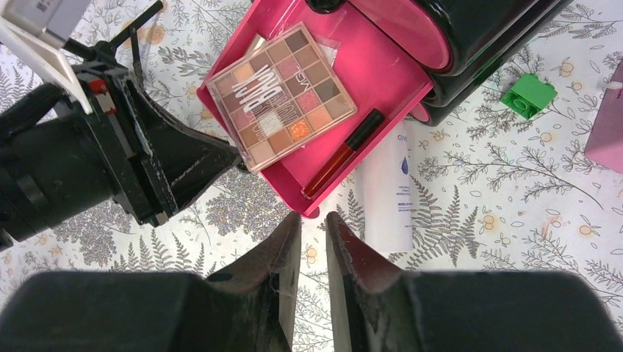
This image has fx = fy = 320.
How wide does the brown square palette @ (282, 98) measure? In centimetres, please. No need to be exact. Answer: 11 cm
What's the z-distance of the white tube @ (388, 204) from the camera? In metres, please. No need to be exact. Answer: 0.29 m
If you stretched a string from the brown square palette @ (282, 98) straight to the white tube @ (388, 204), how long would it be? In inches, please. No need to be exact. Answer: 5 in
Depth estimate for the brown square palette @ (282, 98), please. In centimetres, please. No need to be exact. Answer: 28 cm
